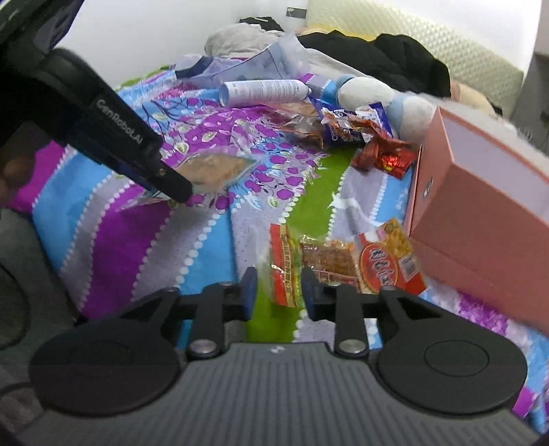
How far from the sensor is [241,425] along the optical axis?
0.033 m

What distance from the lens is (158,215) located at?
23.8cm

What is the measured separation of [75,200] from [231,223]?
0.670 feet

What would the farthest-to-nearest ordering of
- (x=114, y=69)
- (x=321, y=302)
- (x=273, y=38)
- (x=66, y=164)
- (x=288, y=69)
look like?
(x=114, y=69) → (x=273, y=38) → (x=288, y=69) → (x=66, y=164) → (x=321, y=302)

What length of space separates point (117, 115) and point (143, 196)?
0.548 ft

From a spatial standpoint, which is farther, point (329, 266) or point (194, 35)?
point (194, 35)

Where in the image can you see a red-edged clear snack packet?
[292, 268]

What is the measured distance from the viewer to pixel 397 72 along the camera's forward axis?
0.740m

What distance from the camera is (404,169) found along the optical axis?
1.215ft

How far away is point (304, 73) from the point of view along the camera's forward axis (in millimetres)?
586

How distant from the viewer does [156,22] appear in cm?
97.3

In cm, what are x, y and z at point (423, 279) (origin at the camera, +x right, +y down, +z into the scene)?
(12.2, 5.7, 18.5)

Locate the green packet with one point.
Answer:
(215, 168)

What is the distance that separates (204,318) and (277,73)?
0.575 metres

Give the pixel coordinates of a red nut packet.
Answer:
(387, 260)

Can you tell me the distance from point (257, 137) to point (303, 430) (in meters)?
0.392

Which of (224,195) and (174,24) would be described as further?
(174,24)

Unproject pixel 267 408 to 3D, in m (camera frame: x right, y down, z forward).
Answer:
(-0.002, 0.037, 0.038)

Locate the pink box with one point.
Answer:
(480, 213)

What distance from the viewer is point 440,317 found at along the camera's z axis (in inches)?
2.52

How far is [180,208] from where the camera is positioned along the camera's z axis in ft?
0.808
